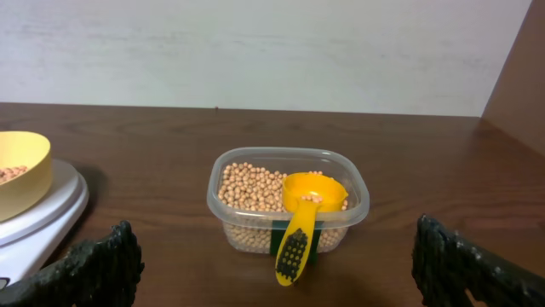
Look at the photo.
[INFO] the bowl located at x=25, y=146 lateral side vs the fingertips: left
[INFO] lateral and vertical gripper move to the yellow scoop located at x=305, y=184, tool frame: right: 3.8 centimetres / down: 8.9 centimetres
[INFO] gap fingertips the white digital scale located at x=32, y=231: 28.9 centimetres
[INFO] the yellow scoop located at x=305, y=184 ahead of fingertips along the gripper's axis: 19.2 centimetres
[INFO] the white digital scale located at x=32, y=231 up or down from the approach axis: down
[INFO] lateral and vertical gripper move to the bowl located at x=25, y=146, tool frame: left: 27.6 centimetres / down: 5.1 centimetres
